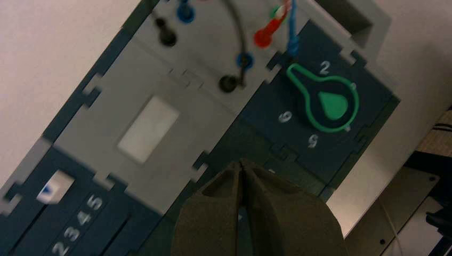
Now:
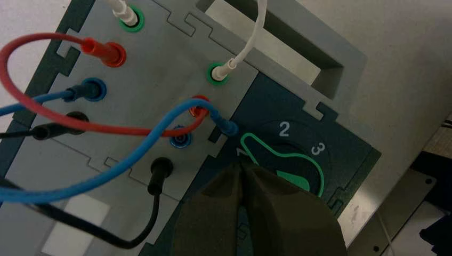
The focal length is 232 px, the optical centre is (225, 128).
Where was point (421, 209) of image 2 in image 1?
[425, 205]
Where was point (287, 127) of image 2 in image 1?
[327, 66]
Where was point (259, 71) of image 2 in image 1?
[310, 17]
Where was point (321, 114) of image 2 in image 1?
[354, 60]
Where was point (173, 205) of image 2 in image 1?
[231, 120]
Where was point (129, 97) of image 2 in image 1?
[211, 24]
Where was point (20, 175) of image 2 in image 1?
[116, 75]
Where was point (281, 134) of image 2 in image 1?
[322, 71]
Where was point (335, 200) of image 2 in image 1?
[361, 136]
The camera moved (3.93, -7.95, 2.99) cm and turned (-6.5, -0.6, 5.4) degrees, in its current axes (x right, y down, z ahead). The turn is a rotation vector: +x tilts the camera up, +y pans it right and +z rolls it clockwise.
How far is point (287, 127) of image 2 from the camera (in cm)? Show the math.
In image 1: (327, 66)
Lens distortion: small
Corrected for the turn = (327, 66) rotated by (6.5, 0.6, -5.4) degrees = (326, 26)
Shift in y = 26 − 127 = -101 px
Pixels from centre = 26 − 128 = -102 px
Depth = (focal length × move down − pixels from centre × move ahead) / shift = (232 × (-7.95) − (-102) × 2.99) / (-101) = (-1844.4 − (-304.98)) / (-101) = -1539.42 / (-101) = 15.2 cm
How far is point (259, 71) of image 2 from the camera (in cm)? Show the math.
In image 1: (310, 17)
Lens distortion: small
Corrected for the turn = (310, 17) rotated by (6.5, 0.6, -5.4) degrees = (306, -26)
Shift in y = -26 − 71 = -97 px
Pixels from centre = -26 − 128 = -154 px
Depth = (focal length × move down − pixels from centre × move ahead) / shift = (232 × (-7.95) − (-154) × 2.99) / (-97) = (-1844.4 − (-460.46)) / (-97) = -1383.94 / (-97) = 14.3 cm
